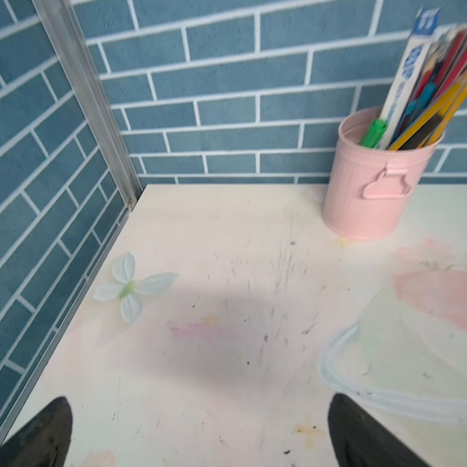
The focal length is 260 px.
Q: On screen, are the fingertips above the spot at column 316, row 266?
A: no
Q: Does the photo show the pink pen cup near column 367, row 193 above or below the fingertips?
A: above
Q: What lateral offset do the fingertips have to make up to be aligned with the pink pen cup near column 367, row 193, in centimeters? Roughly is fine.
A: 20 right
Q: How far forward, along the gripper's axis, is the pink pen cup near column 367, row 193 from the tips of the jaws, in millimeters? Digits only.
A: 232
